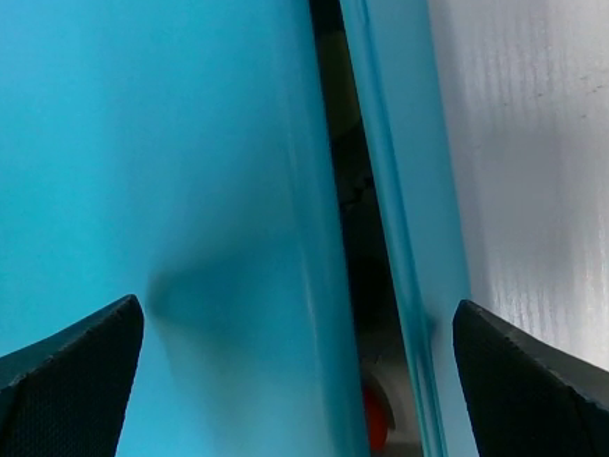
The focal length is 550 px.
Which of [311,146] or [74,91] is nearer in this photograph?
[311,146]

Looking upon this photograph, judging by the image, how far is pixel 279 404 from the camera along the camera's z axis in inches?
5.33

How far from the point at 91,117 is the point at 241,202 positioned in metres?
0.054

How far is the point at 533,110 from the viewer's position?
0.531 ft

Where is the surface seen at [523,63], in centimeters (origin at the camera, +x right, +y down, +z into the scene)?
(6.4, -4.8, 16.0)

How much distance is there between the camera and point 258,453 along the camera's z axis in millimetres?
143

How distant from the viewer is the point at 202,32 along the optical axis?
0.414 feet

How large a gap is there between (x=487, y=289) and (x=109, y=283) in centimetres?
12.0

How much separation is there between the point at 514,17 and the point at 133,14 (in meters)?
0.106

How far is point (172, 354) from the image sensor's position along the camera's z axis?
152 mm

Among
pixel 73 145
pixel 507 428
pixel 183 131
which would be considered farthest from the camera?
pixel 73 145

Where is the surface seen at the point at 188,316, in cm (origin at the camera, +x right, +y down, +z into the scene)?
(-3.1, 2.4, 14.6)

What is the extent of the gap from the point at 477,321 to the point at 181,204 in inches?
3.12

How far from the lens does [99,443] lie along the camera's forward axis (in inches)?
4.75

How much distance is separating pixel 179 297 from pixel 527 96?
0.381ft

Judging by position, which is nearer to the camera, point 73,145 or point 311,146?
point 311,146

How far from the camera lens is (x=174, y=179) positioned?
13.9 cm

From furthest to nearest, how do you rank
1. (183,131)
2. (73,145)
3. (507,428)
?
1. (73,145)
2. (183,131)
3. (507,428)

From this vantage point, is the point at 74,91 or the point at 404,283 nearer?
the point at 404,283

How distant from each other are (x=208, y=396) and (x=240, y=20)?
9.6 cm

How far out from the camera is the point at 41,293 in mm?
179

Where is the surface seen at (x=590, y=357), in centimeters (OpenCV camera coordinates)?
(9.1, 4.1, 17.1)

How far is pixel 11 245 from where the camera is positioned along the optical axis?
18.3 cm
